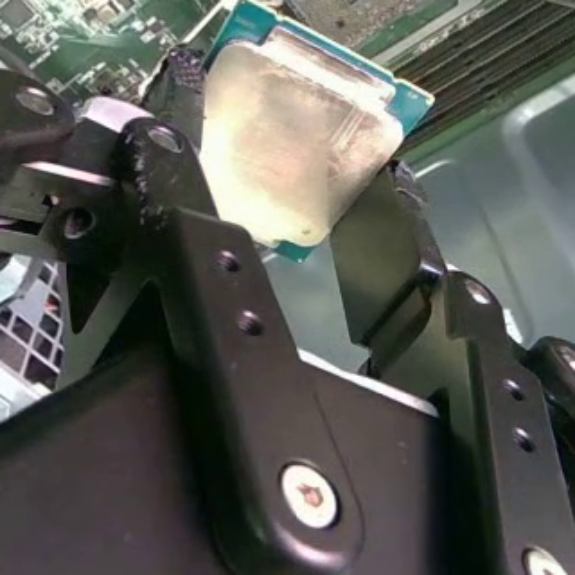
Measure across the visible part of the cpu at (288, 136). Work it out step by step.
Actual span ~ 4.0 cm
Edges: (202, 88), (368, 181)
Span in the image = sqrt((368 - 202)**2 + (181 - 88)**2) = 190 px
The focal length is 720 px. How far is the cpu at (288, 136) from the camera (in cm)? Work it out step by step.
Depth = focal length * actual span / span in the image = 720 * 4.0 / 190 = 15.2 cm
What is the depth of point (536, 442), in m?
0.085
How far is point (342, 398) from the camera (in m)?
0.085
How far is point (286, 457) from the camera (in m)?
0.065
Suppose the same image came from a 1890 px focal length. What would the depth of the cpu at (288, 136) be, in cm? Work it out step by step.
Depth = focal length * actual span / span in the image = 1890 * 4.0 / 190 = 39.8 cm
